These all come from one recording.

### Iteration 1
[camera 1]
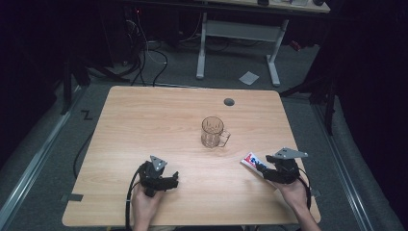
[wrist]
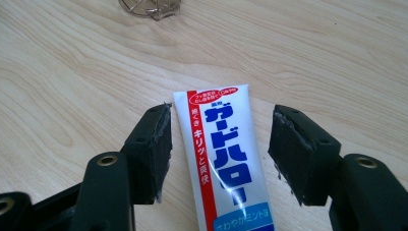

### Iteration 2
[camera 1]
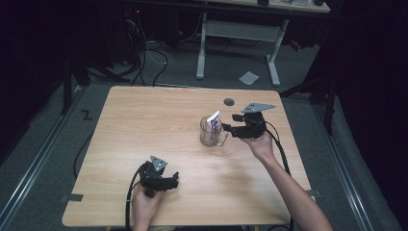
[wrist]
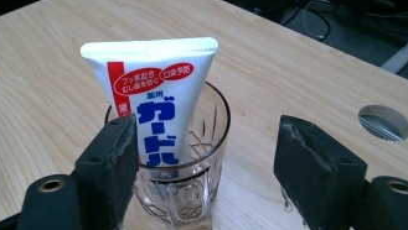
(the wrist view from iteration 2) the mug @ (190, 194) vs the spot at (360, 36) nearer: The mug @ (190, 194).
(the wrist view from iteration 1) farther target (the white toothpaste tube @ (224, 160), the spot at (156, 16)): The spot at (156, 16).
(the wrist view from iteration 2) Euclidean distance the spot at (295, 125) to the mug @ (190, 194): 9 cm.
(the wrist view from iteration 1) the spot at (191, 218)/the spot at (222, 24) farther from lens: The spot at (222, 24).
